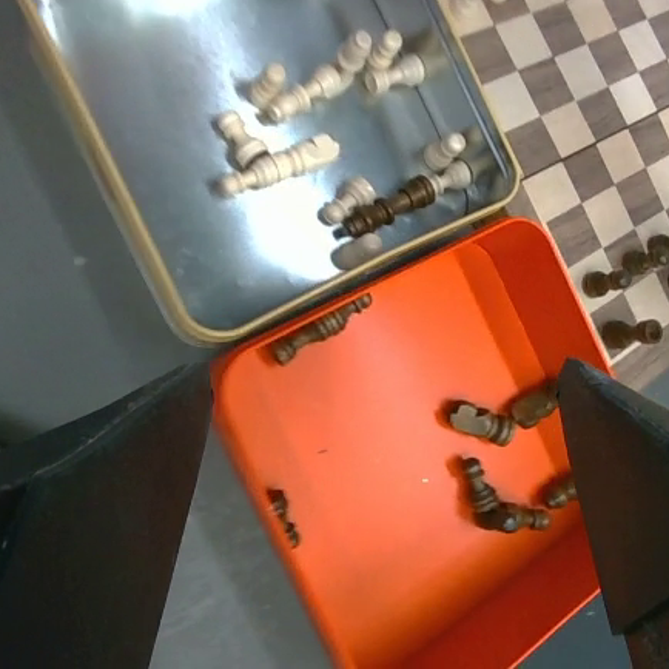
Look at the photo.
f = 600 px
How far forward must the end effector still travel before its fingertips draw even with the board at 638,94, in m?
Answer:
Around 0.273 m forward.
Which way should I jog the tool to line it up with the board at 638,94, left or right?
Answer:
Hmm, right.
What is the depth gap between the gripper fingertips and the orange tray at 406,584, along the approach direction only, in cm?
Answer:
I'd say 0.6 cm.
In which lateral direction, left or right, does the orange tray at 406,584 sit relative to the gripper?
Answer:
The answer is right.
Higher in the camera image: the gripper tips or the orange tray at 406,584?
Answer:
The gripper tips are higher in the camera image.
